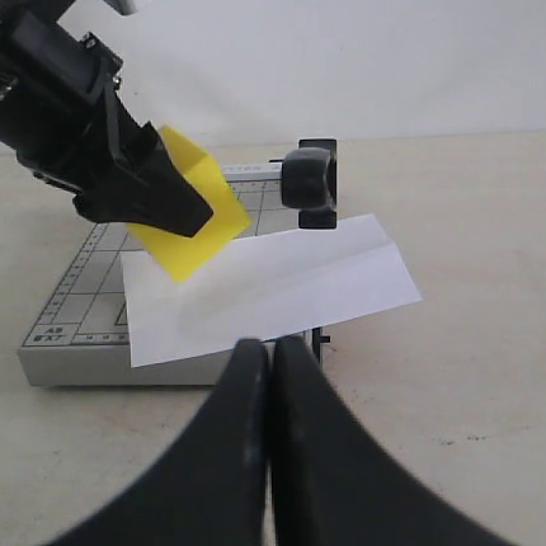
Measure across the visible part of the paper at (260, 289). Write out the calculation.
Actual size: about 17.8 cm
Edge pixels: (127, 310), (406, 267)
Apparent size = sqrt((406 - 127)^2 + (310 - 267)^2) = 282 px
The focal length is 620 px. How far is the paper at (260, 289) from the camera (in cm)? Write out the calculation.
Depth = focal length * actual size / apparent size = 620 * 17.8 / 282 = 39.1 cm
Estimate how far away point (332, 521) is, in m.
0.063
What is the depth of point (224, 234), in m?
0.385
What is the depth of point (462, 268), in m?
0.466
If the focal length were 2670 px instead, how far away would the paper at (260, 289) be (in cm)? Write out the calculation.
Depth = focal length * actual size / apparent size = 2670 * 17.8 / 282 = 168.5 cm
